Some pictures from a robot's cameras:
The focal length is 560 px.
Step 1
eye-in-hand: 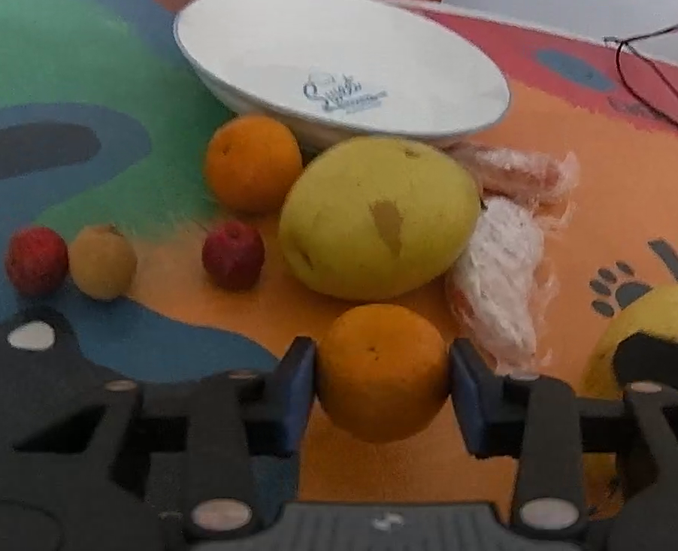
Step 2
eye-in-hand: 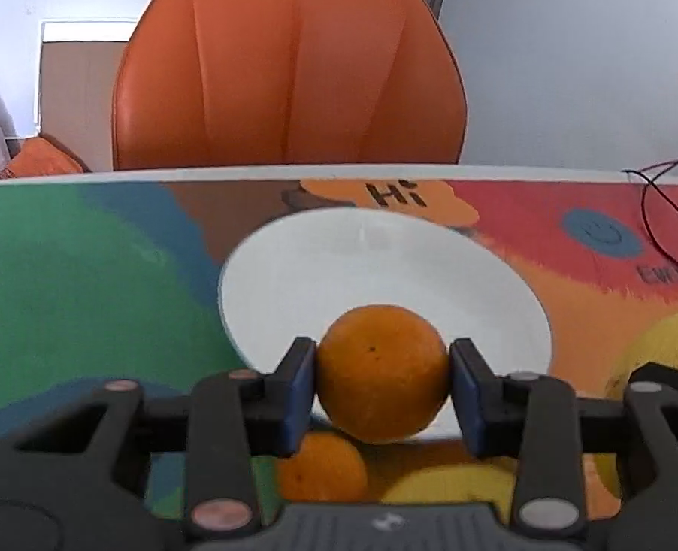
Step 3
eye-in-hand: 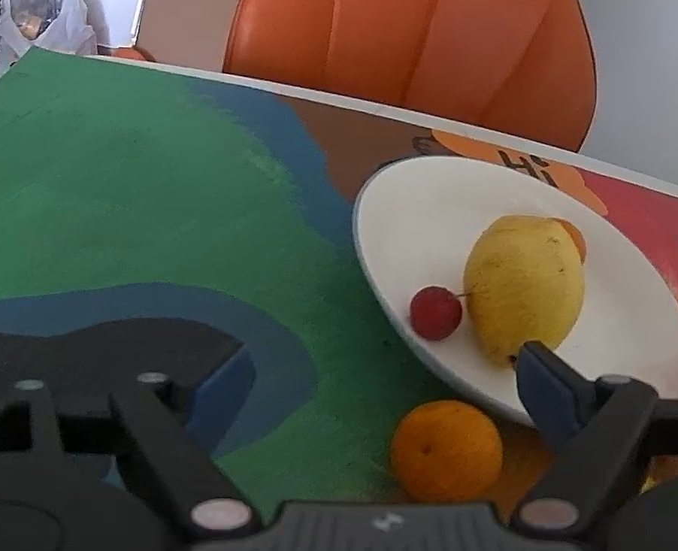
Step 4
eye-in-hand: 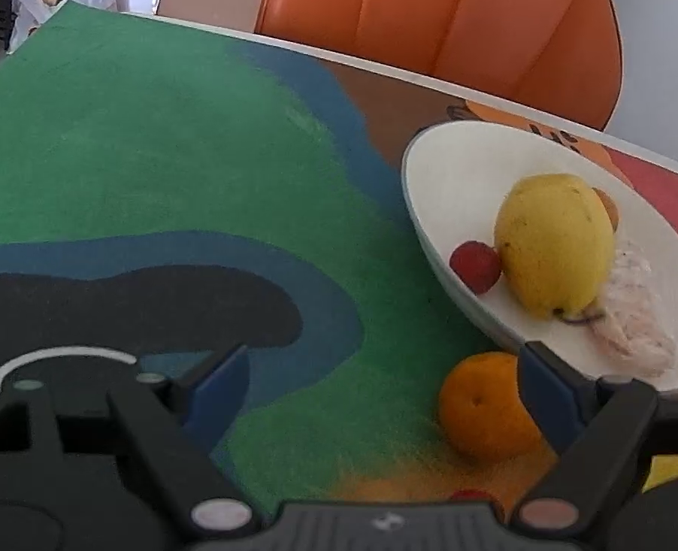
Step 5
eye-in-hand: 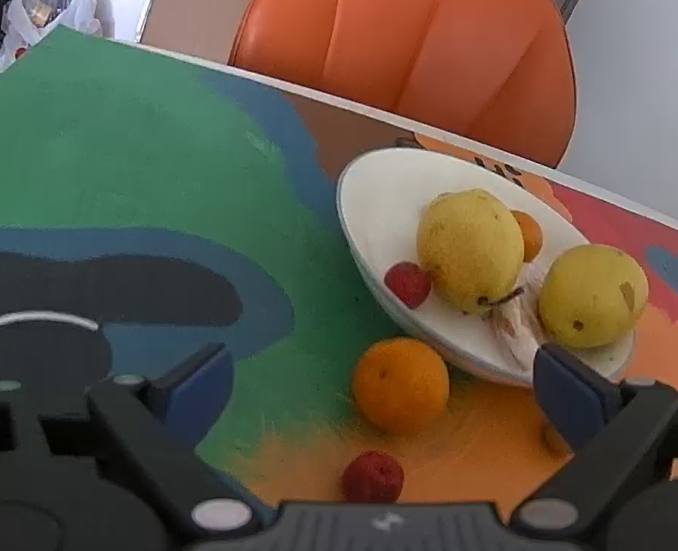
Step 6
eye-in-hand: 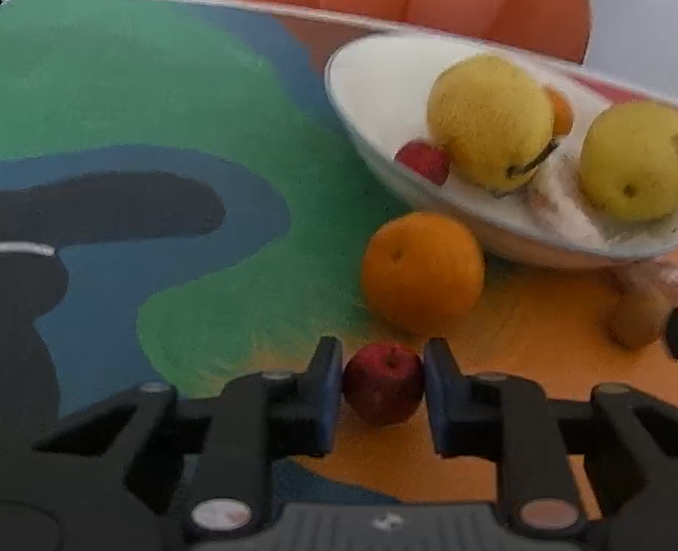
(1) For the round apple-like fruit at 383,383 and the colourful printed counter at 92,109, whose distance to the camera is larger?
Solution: colourful printed counter
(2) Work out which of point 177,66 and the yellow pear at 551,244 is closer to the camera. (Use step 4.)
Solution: yellow pear at 551,244
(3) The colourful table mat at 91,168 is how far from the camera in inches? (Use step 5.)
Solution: 11.8
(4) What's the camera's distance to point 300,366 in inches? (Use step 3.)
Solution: 9.5
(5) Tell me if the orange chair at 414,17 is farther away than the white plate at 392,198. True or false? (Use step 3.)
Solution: true
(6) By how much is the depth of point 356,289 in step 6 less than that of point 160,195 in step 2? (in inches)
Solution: 9.6
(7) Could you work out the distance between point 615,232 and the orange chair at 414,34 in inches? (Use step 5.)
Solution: 15.4
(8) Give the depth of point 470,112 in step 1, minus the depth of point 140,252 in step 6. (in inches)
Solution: 4.2
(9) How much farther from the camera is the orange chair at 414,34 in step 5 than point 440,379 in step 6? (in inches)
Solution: 23.2
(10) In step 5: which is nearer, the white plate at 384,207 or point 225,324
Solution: point 225,324
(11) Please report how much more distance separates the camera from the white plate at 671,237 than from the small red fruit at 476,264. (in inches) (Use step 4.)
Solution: 2.3
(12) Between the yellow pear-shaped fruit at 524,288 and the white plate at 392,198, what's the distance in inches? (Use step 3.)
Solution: 3.6
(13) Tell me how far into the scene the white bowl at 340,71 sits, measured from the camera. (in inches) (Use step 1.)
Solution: 13.7
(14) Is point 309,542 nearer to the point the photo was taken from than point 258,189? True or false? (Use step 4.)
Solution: true
